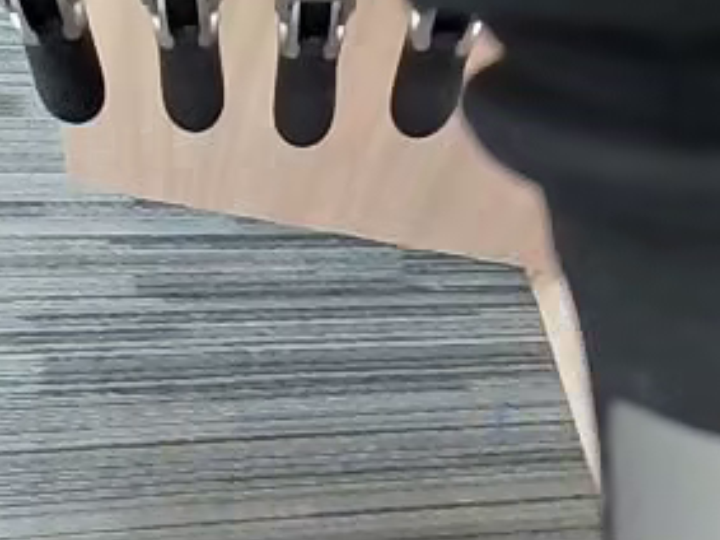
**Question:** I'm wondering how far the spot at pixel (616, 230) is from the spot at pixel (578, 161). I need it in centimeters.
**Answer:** 0.6 cm or so.

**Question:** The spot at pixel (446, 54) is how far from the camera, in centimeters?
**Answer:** Around 16.1 cm.

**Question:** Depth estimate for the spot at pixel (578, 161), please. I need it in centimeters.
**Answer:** 6.6 cm or so.

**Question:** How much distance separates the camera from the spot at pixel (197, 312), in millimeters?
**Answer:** Roughly 581 mm from the viewpoint.

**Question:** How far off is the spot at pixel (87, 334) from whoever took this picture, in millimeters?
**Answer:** Looks like 550 mm.

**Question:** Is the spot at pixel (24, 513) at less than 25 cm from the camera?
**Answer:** No

